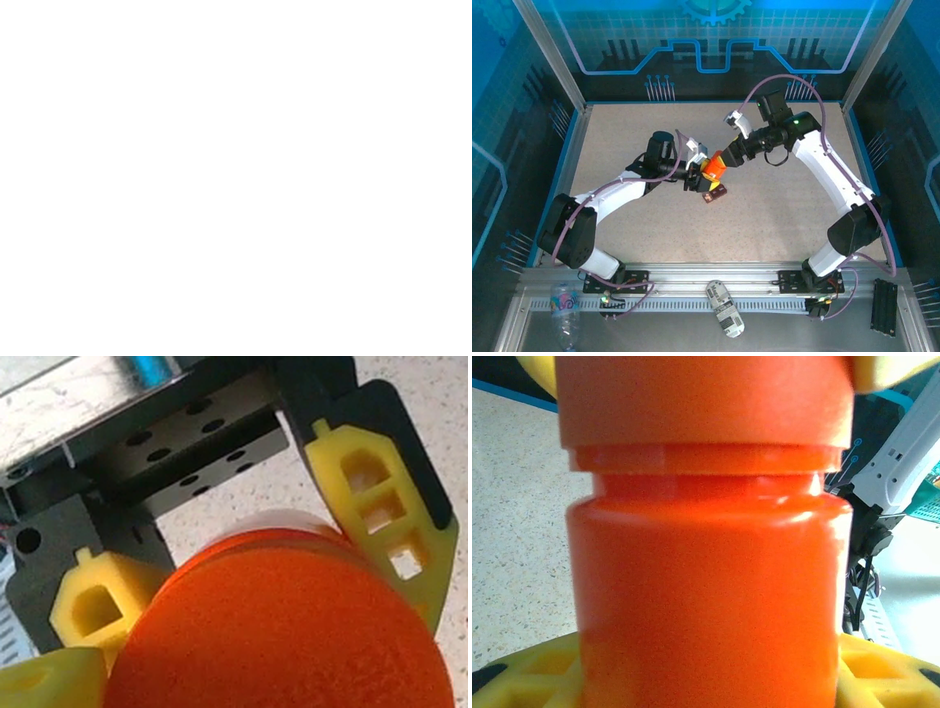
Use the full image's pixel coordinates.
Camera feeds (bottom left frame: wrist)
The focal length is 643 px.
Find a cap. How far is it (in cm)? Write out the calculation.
Location: (277, 697)
Edge pixels: (111, 670), (447, 670)
Apparent span = 447 - 111 = 336 px
True span: about 4.6 cm
Distance = focal length * true span / apparent span = 643 * 4.6 / 336 = 8.8 cm
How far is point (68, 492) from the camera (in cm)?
15.5
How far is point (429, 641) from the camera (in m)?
0.090
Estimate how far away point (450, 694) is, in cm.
8.9
